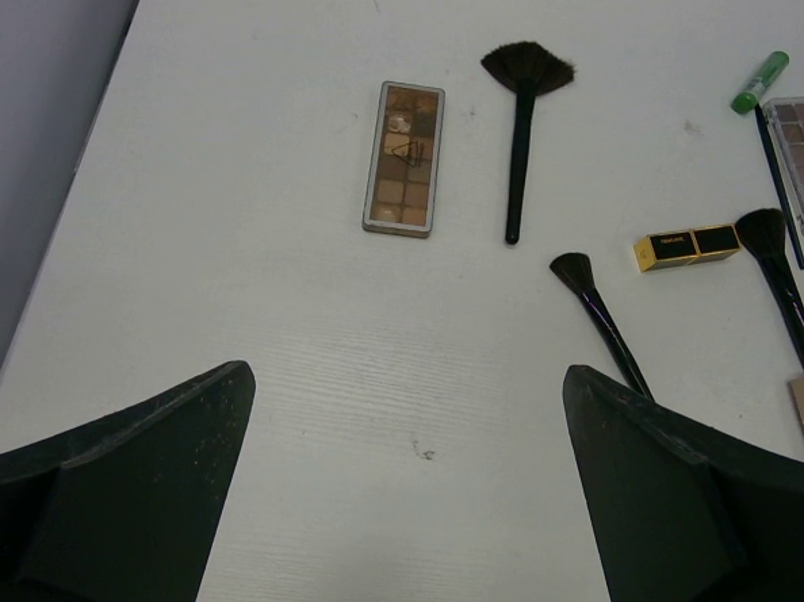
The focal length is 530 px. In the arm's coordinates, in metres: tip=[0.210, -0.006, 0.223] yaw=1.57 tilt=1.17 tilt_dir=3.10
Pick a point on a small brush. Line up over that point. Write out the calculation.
Small brush: pixel (524, 68)
Going straight down, the gripper lands at: (384, 430)
Offset right in the image ≈ 0.108 m
Offset up in the image ≈ 0.297 m
Image right, in the arm's axes = (cos(yaw), sin(yaw)) = (cos(1.57), sin(1.57)) = (0.001, 1.000)
Image up, in the arm's axes = (-sin(yaw), cos(yaw)) = (-1.000, 0.001)
Move = offset right × image right + offset up × image up = 0.108 × (0.001, 1.000) + 0.297 × (-1.000, 0.001) = (-0.297, 0.108) m
Goal = tip + move = (0.210, -0.006) + (-0.297, 0.108) = (-0.087, 0.102) m
Length of the move = √((-0.297)² + 0.108²) = 0.316 m
Lined up already (within 0.02 m)? 0.316 ≥ 0.02, so no
